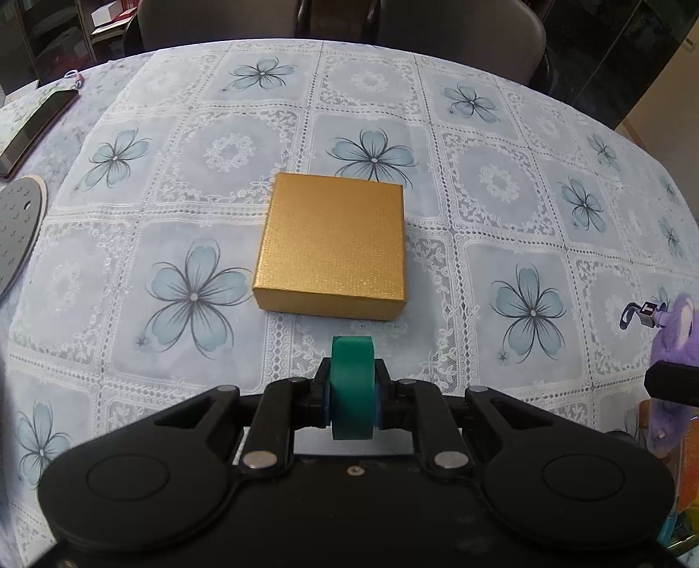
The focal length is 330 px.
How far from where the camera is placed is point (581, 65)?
3.636 ft

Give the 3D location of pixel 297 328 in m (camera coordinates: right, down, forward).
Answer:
(-0.037, 0.025, 0.198)

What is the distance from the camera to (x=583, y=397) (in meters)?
0.209

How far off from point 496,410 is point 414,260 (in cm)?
16.0

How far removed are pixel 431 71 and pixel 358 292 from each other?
1.129 ft

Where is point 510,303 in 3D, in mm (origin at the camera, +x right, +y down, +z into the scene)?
(117, 11, 229)

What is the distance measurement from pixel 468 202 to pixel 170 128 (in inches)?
11.19

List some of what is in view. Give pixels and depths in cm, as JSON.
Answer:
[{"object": "gold box", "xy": [333, 246], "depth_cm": 18.3}, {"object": "green tape roll", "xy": [351, 385], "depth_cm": 11.8}]

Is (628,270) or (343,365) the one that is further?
(628,270)

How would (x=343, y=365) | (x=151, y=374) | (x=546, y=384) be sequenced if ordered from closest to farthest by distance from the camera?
1. (x=343, y=365)
2. (x=151, y=374)
3. (x=546, y=384)

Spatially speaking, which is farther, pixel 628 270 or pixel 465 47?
pixel 465 47

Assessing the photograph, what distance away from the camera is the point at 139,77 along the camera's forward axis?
0.910 feet

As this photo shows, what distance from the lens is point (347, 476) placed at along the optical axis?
57 millimetres

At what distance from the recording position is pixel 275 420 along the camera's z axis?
7.7 centimetres

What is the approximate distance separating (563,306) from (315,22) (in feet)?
3.108

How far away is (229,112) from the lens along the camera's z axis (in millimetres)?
263

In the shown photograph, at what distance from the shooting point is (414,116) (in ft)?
0.971

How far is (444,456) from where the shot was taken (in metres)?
0.059
